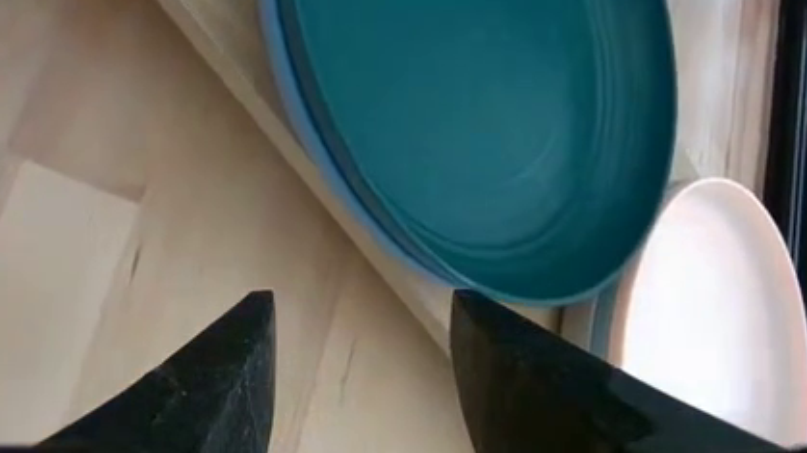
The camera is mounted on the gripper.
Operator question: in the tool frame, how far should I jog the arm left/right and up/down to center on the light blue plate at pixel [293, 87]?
The gripper should go 0.6 inches to the left and 1.1 inches up.
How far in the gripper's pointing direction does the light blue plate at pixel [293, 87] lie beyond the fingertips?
Roughly 2.7 inches.
